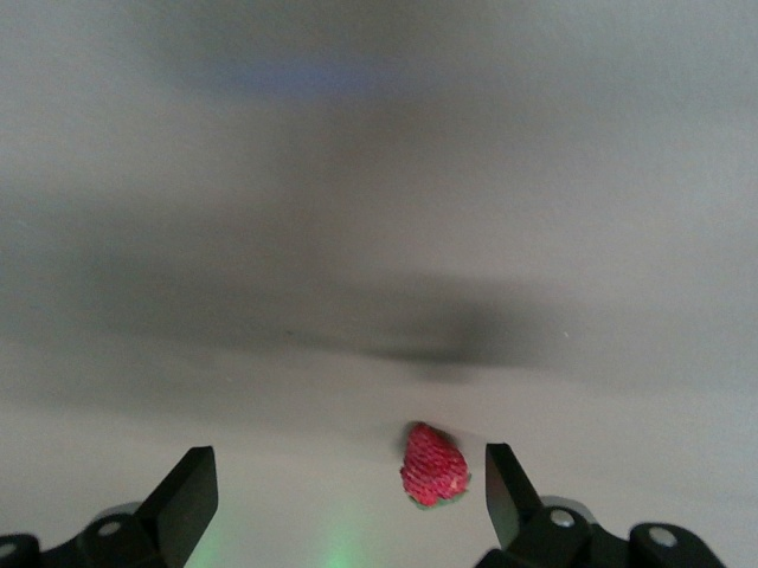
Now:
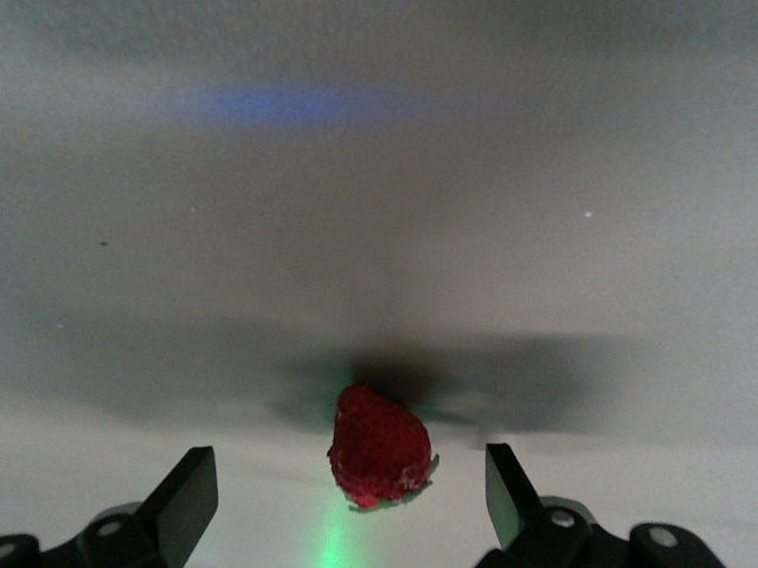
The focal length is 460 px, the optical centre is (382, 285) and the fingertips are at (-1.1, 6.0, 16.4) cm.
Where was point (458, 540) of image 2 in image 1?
[468, 535]
